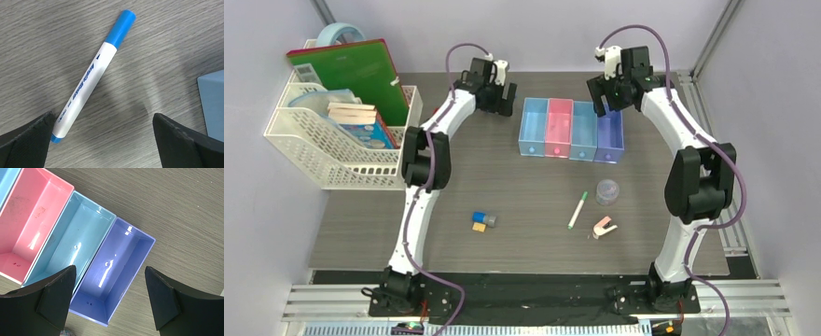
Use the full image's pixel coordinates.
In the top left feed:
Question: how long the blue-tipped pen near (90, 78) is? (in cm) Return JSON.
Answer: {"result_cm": 12.4}

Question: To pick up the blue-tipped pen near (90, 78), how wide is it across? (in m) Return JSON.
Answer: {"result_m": 0.013}

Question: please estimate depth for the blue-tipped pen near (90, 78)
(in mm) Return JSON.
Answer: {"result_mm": 144}

